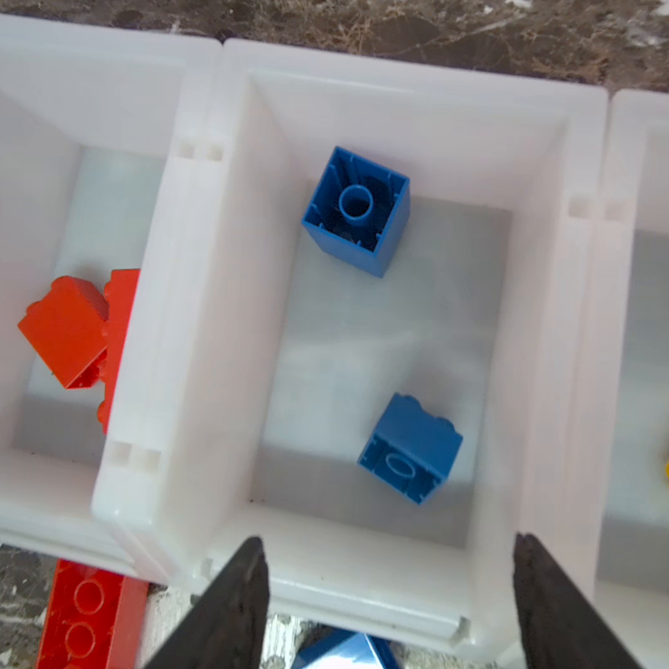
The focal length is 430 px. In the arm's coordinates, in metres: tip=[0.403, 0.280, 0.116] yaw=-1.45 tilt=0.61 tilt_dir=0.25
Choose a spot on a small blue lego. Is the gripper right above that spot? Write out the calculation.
Small blue lego: at (410, 452)
Where the gripper would land: (401, 477)
Gap right in the picture ≈ 0.003 m
Gap up in the picture ≈ 0.011 m
Picture right, in the arm's axes = (cos(yaw), sin(yaw)) = (cos(-1.45), sin(-1.45)) = (0.121, -0.993)
Picture up, in the arm's axes = (-sin(yaw), cos(yaw)) = (0.993, 0.121)
Move = gap right × picture right + gap up × picture up = 0.003 × (0.121, -0.993) + 0.011 × (0.993, 0.121) = (0.011, -0.002) m
Target = tip + move = (0.403, 0.280) + (0.011, -0.002) = (0.414, 0.278) m
Distance to move = √(0.011² + (-0.002)²) = 0.011 m
Lined up (within 0.02 m)? 0.011 < 0.02, so yes
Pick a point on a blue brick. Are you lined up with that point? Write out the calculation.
Blue brick: at (337, 668)
Where the gripper would land: (401, 477)
Gap right in the picture ≈ -0.027 m
Gap up in the picture ≈ -0.073 m
Picture right, in the arm's axes = (cos(yaw), sin(yaw)) = (cos(-1.45), sin(-1.45)) = (0.121, -0.993)
Picture up, in the arm's axes = (-sin(yaw), cos(yaw)) = (0.993, 0.121)
Move = gap right × picture right + gap up × picture up = -0.027 × (0.121, -0.993) + (-0.073) × (0.993, 0.121) = (-0.076, 0.018) m
Target = tip + move = (0.403, 0.280) + (-0.076, 0.018) = (0.327, 0.298) m
Distance to move = √((-0.076)² + 0.018²) = 0.078 m
Lined up (within 0.02 m)? 0.078 ≥ 0.02, so no
